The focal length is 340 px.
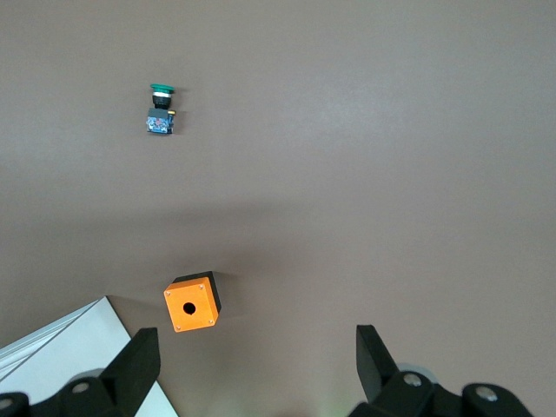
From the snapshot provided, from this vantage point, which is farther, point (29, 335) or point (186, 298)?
point (29, 335)

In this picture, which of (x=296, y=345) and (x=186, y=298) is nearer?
(x=186, y=298)

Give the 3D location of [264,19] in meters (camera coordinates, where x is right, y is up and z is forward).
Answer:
(-0.026, 0.313, 0.549)

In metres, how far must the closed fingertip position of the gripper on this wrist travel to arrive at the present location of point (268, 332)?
0.51

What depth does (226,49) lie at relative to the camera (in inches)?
22.00

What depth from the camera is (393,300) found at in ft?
2.06

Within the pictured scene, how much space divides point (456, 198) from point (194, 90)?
0.49 metres

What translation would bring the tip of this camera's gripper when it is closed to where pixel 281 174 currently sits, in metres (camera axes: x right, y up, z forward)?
(0.013, 0.122, 0.428)

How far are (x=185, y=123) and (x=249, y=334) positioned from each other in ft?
1.34

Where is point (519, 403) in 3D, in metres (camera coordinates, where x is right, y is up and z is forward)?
(0.066, -0.053, 0.091)

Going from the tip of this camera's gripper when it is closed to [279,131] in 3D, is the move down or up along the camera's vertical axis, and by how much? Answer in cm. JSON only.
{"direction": "up", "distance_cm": 19.5}

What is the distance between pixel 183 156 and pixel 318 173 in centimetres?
23.8

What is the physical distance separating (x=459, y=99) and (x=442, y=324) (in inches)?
16.14

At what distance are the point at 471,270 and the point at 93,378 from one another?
65.3cm

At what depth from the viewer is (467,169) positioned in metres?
0.58

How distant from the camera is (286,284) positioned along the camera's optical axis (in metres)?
0.63

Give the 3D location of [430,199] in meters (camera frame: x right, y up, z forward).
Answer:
(0.266, 0.019, 0.593)

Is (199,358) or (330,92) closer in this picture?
(330,92)

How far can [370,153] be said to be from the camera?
58.2 centimetres

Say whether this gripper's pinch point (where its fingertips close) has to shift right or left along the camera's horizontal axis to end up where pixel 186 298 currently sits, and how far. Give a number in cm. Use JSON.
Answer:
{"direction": "left", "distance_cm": 14.8}

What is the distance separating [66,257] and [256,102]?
0.46 m

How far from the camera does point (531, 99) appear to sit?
560 mm

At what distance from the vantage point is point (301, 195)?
1.962 ft

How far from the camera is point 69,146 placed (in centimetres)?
59.2

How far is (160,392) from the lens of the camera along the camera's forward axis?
2.161 ft
